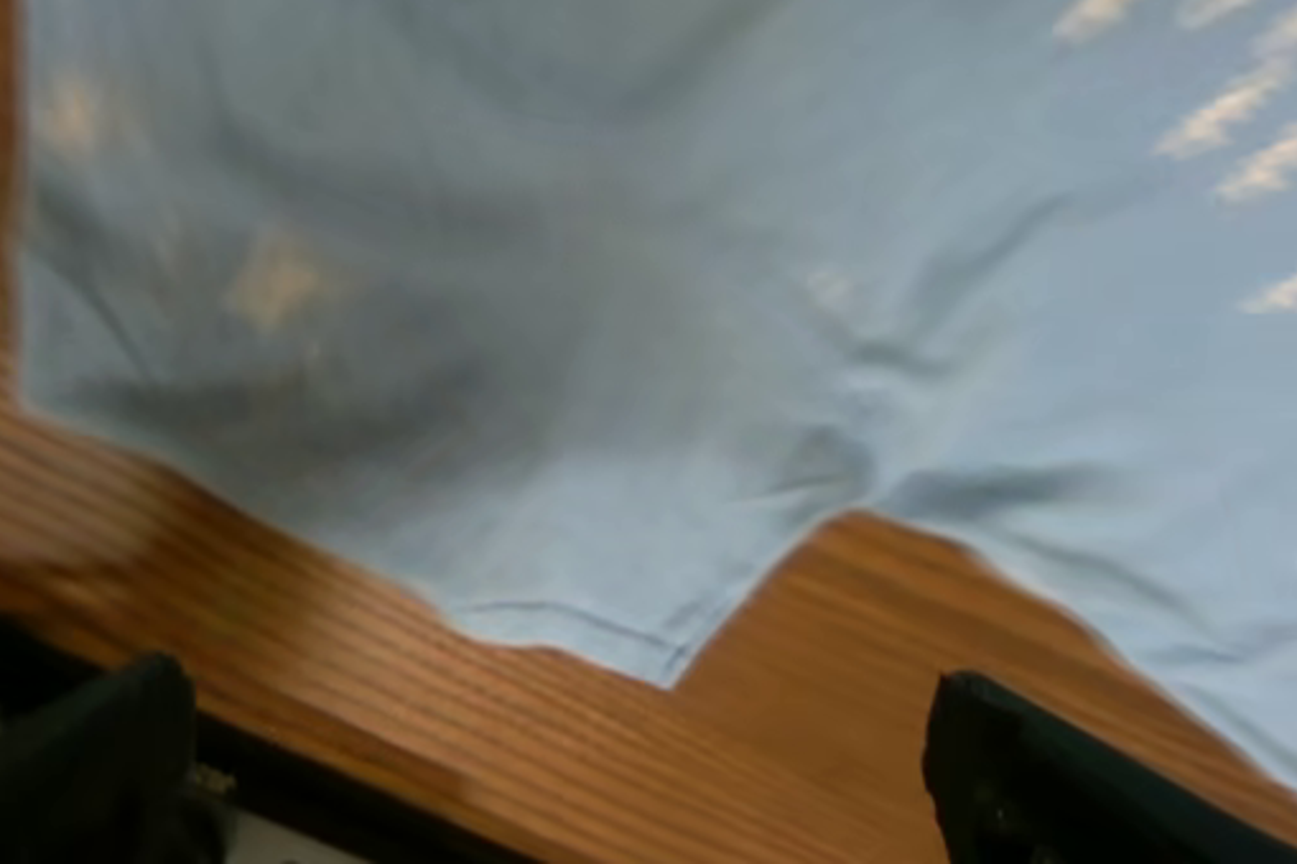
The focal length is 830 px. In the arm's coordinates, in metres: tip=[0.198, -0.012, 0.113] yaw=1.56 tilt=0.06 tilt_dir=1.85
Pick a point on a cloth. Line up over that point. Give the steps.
Cloth: pixel (582, 261)
Spot straight below the gripper: (538, 339)
Gap right in the image ≈ 0.011 m
Gap up in the image ≈ 0.019 m
Image right, in the arm's axes = (cos(yaw), sin(yaw)) = (cos(1.56), sin(1.56)) = (0.011, 1.000)
Image up, in the arm's axes = (-sin(yaw), cos(yaw)) = (-1.000, 0.011)
Move = gap right · image right + gap up · image up = 0.011 · (0.011, 1.000) + 0.019 · (-1.000, 0.011) = (-0.019, 0.011) m
Target = tip + move = (0.198, -0.012) + (-0.019, 0.011) = (0.179, -0.001) m
Length of the move = √((-0.019)² + 0.011²) = 0.022 m
Lined up before moving (within 0.02 m)? 0.022 ≥ 0.02, so no
